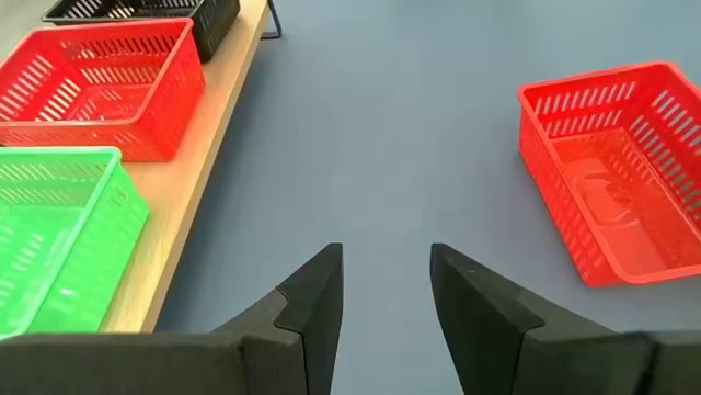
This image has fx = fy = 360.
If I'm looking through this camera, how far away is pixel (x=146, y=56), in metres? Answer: Depth: 0.303 m.
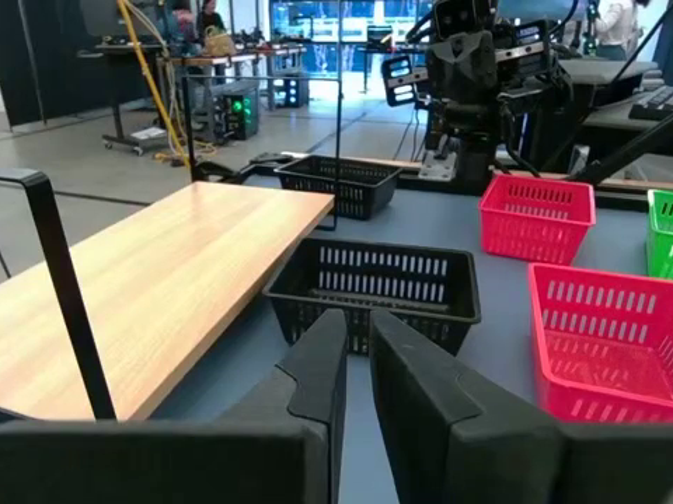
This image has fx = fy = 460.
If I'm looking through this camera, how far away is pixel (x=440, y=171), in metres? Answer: Depth: 0.759 m.
